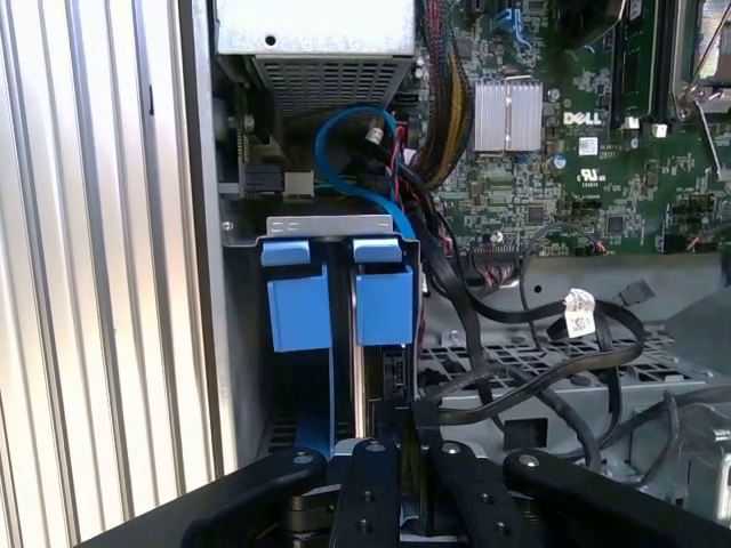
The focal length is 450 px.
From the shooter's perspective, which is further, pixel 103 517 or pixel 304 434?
pixel 103 517

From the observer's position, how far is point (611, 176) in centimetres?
30.3

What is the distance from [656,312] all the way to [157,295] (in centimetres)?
36.2

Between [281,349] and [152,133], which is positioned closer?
[281,349]

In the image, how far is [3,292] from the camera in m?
0.301

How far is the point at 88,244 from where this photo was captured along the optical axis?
0.990ft

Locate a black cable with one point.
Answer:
(503, 395)

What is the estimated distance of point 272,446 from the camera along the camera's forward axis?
228 mm

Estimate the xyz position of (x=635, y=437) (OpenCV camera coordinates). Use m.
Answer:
(0.143, 0.084, 0.238)

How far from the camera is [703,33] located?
0.292 m

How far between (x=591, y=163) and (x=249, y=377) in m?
0.256

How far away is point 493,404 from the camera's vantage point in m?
0.201

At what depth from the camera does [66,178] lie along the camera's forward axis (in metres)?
0.294

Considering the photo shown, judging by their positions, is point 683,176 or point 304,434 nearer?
point 304,434

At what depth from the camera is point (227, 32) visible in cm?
13.8

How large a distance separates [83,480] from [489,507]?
0.348 metres

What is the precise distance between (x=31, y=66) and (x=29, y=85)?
0.011 meters

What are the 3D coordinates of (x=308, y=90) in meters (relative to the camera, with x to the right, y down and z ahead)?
(-0.023, -0.075, 0.179)
